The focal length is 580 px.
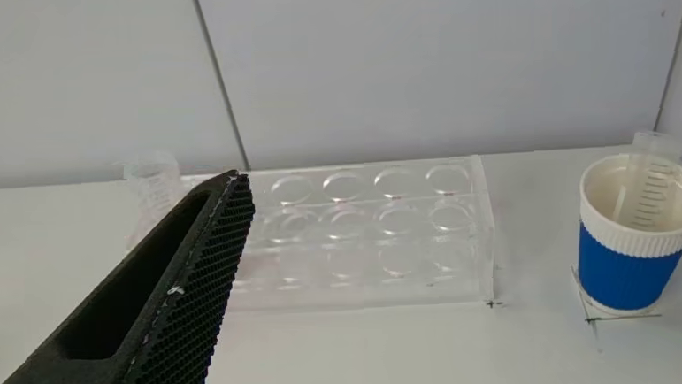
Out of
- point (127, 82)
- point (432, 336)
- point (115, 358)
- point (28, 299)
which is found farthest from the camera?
point (127, 82)

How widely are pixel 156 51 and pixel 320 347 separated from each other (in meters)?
0.280

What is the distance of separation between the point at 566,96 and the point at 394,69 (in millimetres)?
159

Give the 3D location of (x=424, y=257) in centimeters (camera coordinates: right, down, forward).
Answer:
(6.3, 4.9, 42.7)

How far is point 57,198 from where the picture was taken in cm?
56.3

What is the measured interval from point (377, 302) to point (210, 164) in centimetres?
24.2

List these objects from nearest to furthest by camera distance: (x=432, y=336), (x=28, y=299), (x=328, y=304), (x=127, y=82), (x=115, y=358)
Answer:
(x=115, y=358)
(x=432, y=336)
(x=328, y=304)
(x=28, y=299)
(x=127, y=82)

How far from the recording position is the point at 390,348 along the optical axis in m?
0.382

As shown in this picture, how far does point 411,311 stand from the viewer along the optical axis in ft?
1.320

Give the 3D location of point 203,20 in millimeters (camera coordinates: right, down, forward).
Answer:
(-106, -136, 482)

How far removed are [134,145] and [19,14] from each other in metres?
0.135

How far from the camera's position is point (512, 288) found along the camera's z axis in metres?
0.404

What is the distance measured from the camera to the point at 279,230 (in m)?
0.467

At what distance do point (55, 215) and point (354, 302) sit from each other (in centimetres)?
29.5

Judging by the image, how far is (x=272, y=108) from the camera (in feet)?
1.739

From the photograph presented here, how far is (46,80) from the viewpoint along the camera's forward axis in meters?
0.525

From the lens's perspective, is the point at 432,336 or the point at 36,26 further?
the point at 36,26

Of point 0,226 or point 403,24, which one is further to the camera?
point 0,226

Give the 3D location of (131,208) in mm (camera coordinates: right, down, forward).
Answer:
(-181, 15, 537)

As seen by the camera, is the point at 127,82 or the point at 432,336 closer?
the point at 432,336

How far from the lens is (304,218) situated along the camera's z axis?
47.6cm

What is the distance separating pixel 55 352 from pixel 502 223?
1.344ft

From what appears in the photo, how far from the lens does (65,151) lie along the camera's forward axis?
57.3 centimetres
